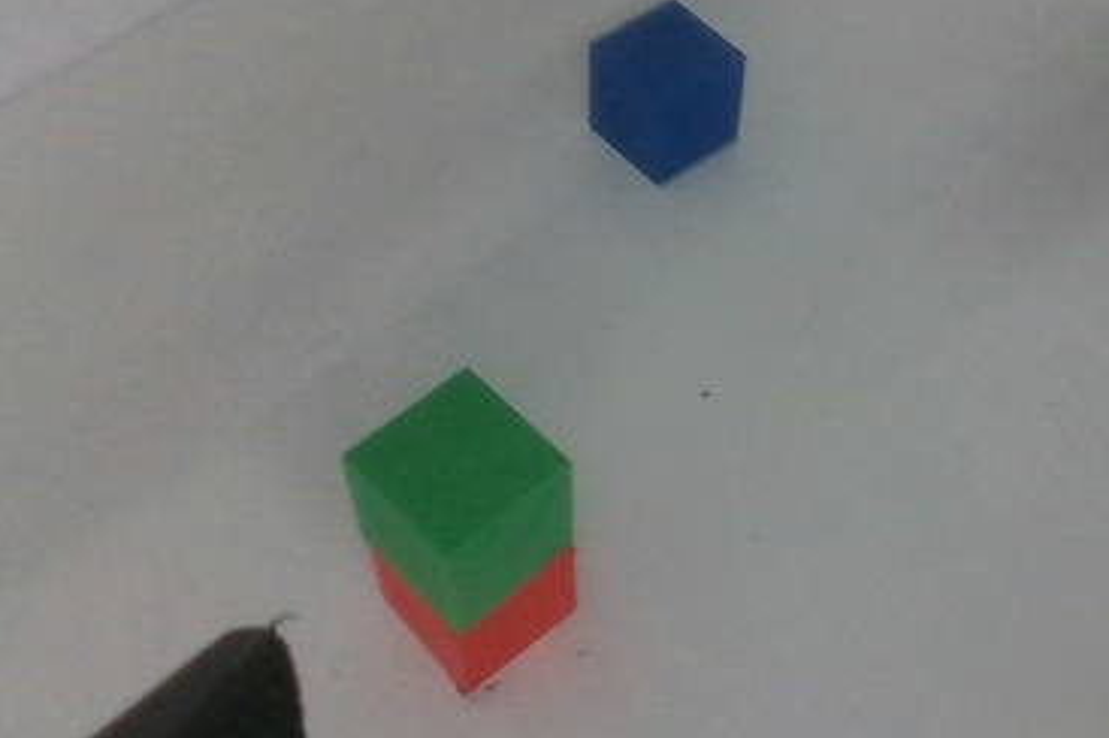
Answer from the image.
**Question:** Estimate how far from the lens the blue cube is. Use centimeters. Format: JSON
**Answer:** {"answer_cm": 58.9}

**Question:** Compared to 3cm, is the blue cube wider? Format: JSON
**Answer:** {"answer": true}

